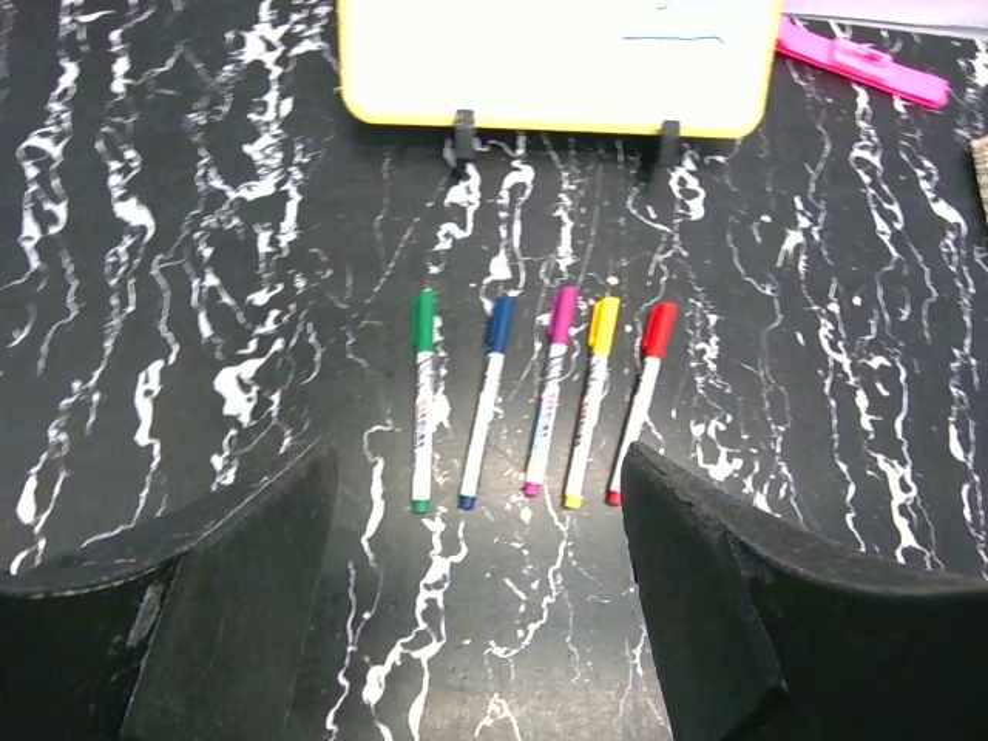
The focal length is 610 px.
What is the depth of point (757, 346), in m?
0.427
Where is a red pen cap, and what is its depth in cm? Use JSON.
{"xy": [664, 315], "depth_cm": 41.2}
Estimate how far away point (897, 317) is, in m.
0.447
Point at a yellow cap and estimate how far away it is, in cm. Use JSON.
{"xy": [605, 309], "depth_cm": 40.8}
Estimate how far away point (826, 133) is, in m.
0.482
